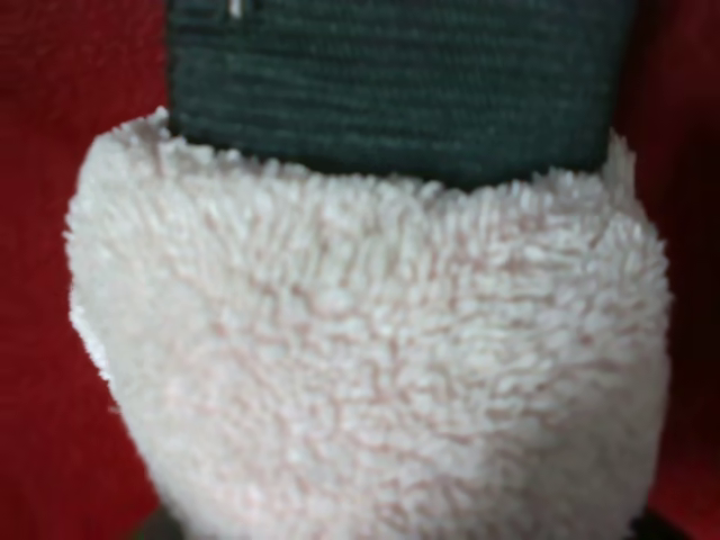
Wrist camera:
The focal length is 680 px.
The straight-line distance between the point at [79, 120] and the towel at [371, 360] is 7.3 cm.
In camera coordinates, the towel at [371, 360] has a depth of 6.6 cm.
How much farther the point at [79, 120] is than the point at [468, 159] from the camera: 4.2 cm.
